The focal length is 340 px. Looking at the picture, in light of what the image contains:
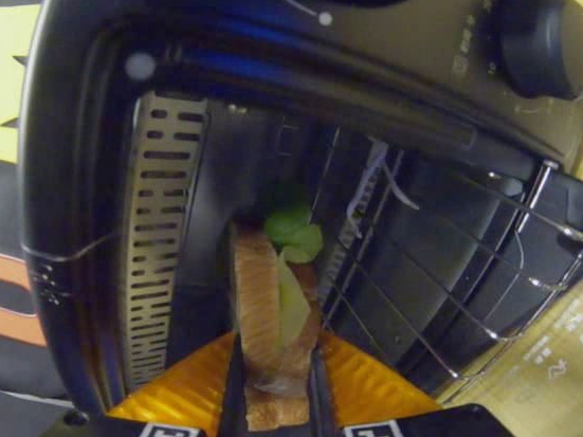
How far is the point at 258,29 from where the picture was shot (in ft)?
0.174

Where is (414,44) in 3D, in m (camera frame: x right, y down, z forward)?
(0.028, -0.043, 0.062)

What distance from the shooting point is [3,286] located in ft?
1.619

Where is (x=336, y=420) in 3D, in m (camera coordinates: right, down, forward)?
(0.013, 0.064, 0.077)

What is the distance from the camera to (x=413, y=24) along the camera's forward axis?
0.059 meters

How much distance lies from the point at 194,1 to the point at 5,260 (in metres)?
0.707

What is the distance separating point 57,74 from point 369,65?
62 millimetres

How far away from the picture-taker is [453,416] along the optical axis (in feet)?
0.215

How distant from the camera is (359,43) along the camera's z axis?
59mm

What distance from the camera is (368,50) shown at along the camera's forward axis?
0.199 ft

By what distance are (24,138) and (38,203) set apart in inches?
0.67

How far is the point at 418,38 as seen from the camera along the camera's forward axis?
0.202ft

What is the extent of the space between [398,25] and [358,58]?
14mm

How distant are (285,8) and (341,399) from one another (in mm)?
115

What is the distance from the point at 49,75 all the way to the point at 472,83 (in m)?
0.096

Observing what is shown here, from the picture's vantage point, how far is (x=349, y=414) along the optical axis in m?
0.080

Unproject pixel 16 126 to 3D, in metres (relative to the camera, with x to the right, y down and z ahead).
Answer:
(-0.475, -0.174, 0.422)

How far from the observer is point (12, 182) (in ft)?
1.475
